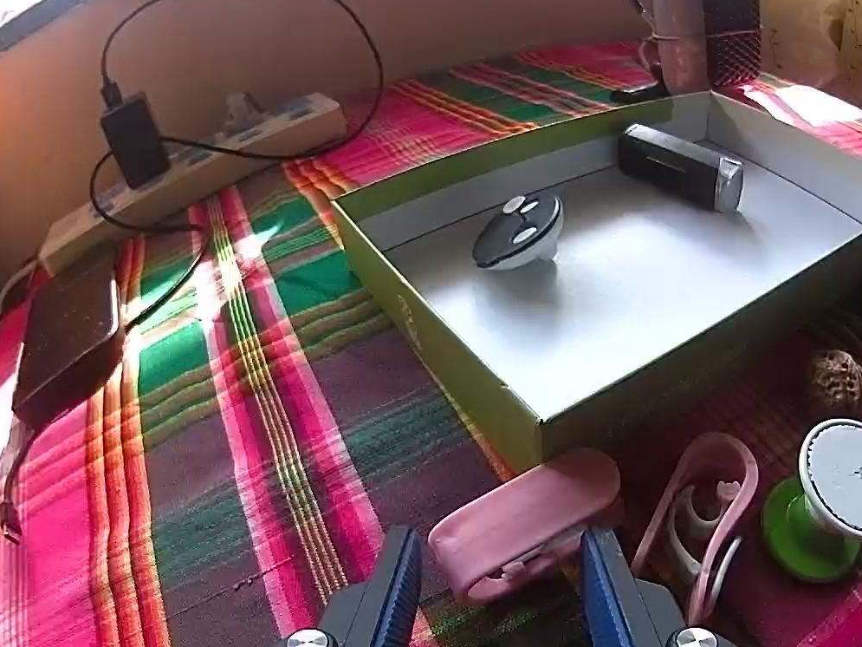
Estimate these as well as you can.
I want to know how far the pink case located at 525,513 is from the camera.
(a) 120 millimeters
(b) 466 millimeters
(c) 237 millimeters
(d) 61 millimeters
a
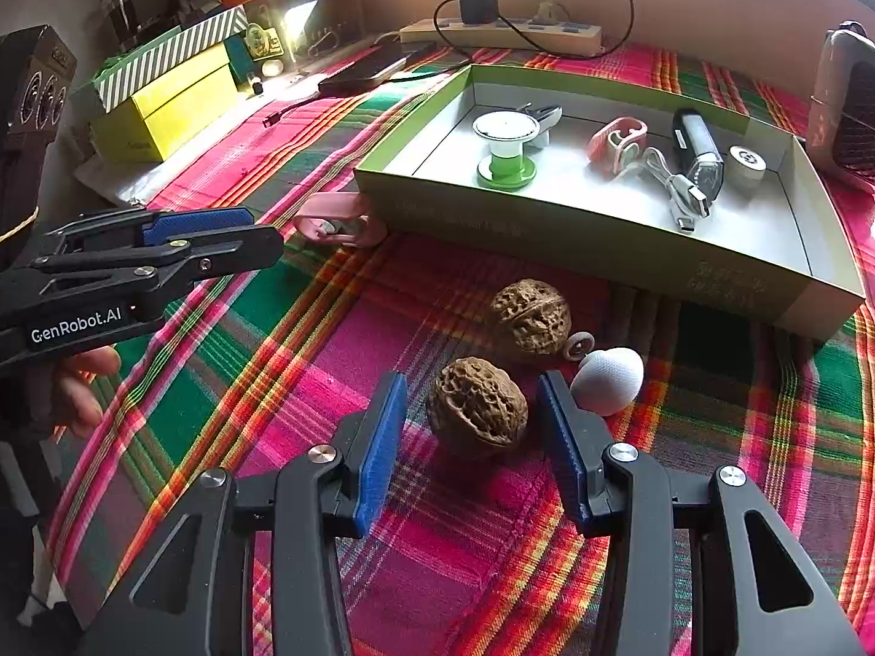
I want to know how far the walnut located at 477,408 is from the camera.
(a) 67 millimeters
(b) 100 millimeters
b
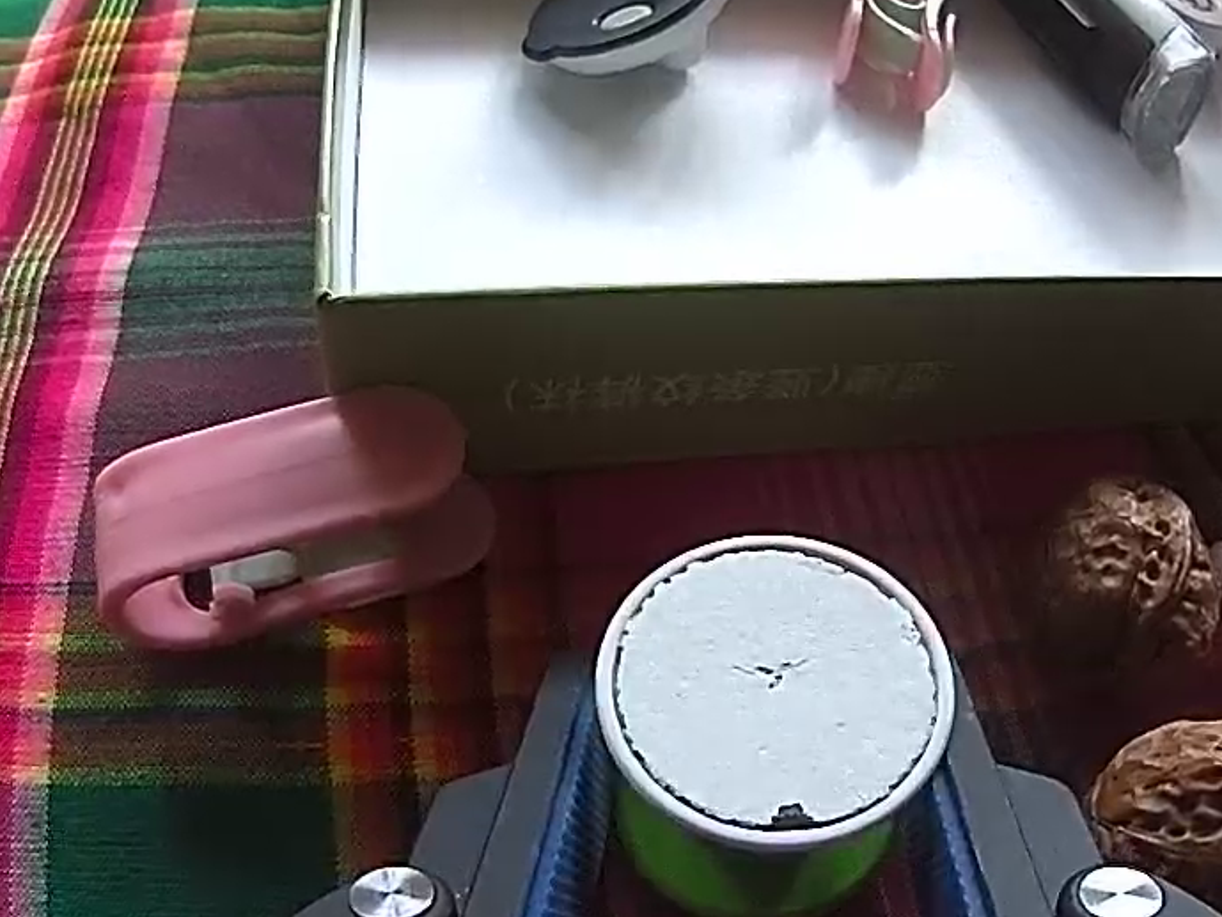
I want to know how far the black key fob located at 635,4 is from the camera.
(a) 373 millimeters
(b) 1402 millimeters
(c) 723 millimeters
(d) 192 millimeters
d
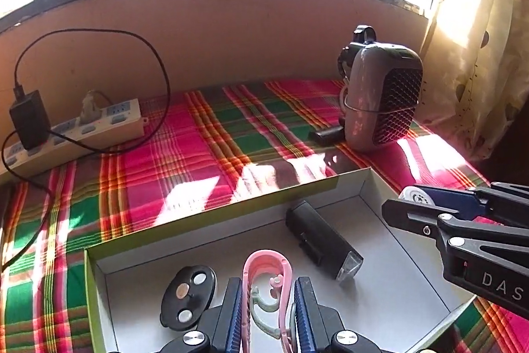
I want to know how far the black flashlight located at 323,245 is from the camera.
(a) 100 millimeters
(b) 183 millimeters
b
